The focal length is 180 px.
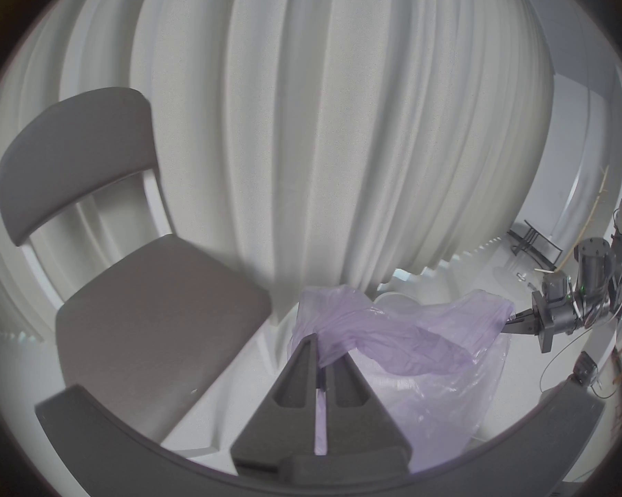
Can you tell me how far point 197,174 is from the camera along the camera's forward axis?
0.338m

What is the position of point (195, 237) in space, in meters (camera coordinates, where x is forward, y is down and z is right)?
(0.420, -0.028, -0.303)

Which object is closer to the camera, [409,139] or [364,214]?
[409,139]

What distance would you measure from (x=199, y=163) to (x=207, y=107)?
0.120m

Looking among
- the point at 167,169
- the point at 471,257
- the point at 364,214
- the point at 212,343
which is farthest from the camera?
the point at 471,257

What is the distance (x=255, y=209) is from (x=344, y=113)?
0.972 ft

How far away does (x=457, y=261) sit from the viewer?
1.088m

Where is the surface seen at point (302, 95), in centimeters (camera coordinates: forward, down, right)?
(30.1, -32.4, -2.0)

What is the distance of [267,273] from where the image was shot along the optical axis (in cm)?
51.1

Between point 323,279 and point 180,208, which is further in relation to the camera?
point 323,279

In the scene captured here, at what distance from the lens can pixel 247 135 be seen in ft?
0.989

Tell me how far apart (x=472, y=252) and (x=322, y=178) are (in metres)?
1.550

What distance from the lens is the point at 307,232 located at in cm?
55.6

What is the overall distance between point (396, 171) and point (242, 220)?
0.418m

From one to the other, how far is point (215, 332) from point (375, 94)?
1.698 ft

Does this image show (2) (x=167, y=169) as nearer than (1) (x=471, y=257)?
Yes

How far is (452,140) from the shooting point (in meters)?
0.473

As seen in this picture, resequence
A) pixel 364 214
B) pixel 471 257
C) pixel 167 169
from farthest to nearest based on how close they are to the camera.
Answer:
pixel 471 257 → pixel 364 214 → pixel 167 169

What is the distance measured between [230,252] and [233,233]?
6.5 cm

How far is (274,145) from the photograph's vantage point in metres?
0.311

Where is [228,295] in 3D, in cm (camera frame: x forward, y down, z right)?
(29.3, 8.2, -14.5)

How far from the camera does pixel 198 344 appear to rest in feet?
0.692

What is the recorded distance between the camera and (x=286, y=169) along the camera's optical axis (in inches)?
15.66
